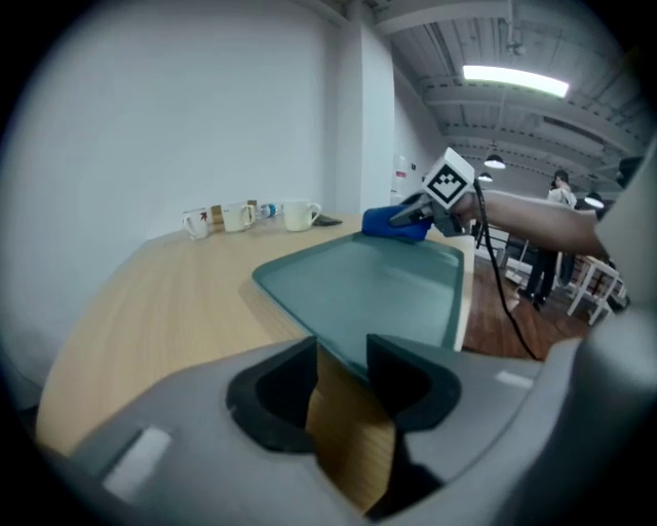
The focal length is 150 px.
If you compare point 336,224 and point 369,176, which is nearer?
point 336,224

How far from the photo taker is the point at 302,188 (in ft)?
3.267

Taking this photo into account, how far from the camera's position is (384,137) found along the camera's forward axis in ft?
3.426

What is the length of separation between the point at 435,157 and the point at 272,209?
13.198 ft

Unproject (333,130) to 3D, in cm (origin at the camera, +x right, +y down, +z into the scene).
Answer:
(-0.4, -100.4, 99.5)

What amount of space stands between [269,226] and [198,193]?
48.6cm

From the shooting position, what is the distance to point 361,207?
111.0 cm

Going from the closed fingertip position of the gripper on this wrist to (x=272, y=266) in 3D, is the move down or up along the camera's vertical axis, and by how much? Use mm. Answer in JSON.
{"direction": "up", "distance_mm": 43}

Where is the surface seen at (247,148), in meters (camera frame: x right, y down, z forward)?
(-0.471, -0.611, 0.672)

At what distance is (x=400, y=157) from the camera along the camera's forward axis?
4.950ft

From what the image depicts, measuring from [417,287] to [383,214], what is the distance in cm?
22.5

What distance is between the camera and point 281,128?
74.9 cm

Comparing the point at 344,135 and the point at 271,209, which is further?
the point at 344,135

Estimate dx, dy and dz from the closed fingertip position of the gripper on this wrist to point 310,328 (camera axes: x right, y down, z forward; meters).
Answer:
(-0.029, 0.011, 0.025)

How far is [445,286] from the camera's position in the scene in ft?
0.579

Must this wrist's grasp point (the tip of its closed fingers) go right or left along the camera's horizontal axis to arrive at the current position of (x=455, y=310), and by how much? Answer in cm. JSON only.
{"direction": "right", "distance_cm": 12.9}

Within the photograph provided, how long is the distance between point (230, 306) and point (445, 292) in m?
0.254

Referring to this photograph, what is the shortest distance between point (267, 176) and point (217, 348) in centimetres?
95.4

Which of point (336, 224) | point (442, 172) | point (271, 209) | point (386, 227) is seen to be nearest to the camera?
point (442, 172)

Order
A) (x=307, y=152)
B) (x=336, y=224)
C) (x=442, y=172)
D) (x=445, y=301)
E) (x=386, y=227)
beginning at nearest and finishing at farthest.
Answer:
1. (x=445, y=301)
2. (x=442, y=172)
3. (x=386, y=227)
4. (x=336, y=224)
5. (x=307, y=152)

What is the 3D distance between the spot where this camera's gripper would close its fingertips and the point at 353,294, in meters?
0.062

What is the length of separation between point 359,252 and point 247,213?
0.417 metres

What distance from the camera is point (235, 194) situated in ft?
2.364

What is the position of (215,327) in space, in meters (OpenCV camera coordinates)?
(-0.114, 0.065, 0.120)

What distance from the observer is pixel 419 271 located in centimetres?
21.0

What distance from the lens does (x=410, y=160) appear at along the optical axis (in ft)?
6.907
